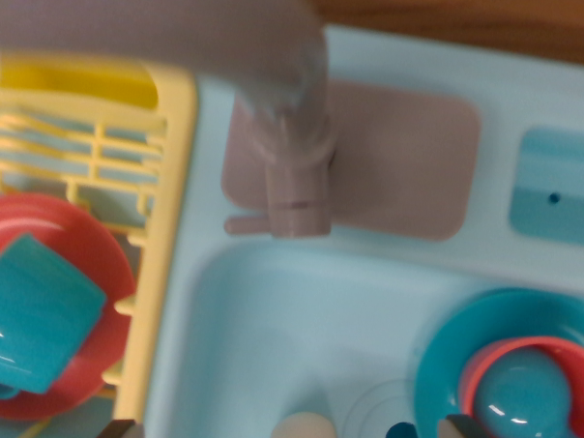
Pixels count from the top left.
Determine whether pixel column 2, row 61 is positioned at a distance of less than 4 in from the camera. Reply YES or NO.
NO

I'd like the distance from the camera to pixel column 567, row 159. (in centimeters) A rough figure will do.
I'd say 25 cm.

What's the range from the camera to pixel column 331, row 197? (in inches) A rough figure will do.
That's 8 in.

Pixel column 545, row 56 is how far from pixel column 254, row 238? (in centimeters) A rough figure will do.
roughly 20 cm

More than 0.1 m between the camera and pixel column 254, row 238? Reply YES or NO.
YES

